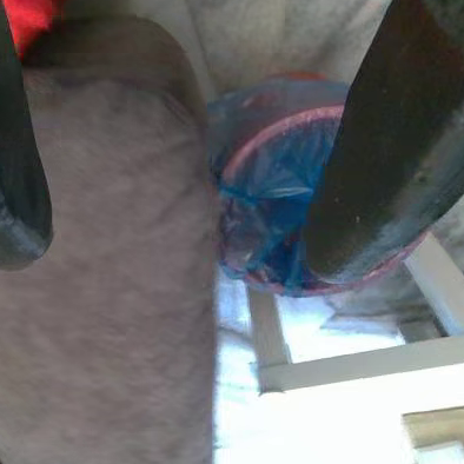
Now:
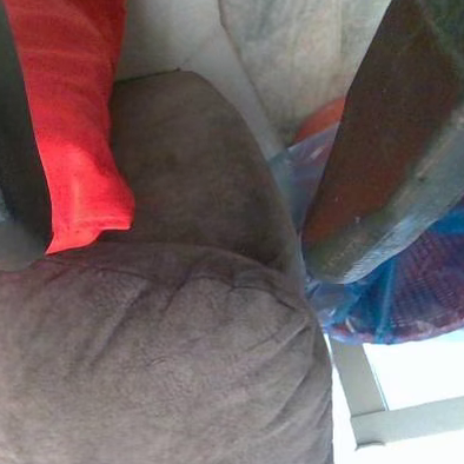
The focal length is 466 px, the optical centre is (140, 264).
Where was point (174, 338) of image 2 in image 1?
[69, 116]
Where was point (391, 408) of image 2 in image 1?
[293, 361]
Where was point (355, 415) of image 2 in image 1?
[262, 366]
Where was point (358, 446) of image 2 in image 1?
[262, 393]
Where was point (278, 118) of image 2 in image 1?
[223, 85]
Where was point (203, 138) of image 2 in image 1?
[140, 48]
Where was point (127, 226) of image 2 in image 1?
[42, 22]
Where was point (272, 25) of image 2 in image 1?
out of view
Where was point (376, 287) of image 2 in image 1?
[290, 243]
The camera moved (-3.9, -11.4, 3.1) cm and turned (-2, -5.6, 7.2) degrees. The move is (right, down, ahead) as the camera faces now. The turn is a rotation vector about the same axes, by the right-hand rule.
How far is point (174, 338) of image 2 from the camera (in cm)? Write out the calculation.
Same point in image 1: (69, 116)
Lens distortion: small
With the camera's turn undone = (69, 116) rotated by (2, 5.6, -7.2) degrees = (95, 107)
Parallax in y = 107 - 338 = -231 px
Pixels from centre = 107 - 264 = -157 px
Depth = (focal length × move down - pixels from centre × move ahead) / parallax = (466 × (-11.4) - (-157) × 3.1) / (-231) = (-5312.4 - (-486.7)) / (-231) = -4825.7 / (-231) = 20.9 cm
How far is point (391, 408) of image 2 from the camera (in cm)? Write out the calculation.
Same point in image 1: (293, 361)
Lens distortion: small
With the camera's turn undone = (293, 361) rotated by (2, 5.6, -7.2) degrees = (355, 324)
Parallax in y = 324 - 408 = -84 px
Pixels from centre = 324 - 264 = 60 px
Depth = (focal length × move down - pixels from centre × move ahead) / parallax = (466 × (-11.4) - 60 × 3.1) / (-84) = (-5312.4 - 186) / (-84) = -5498.4 / (-84) = 65.5 cm
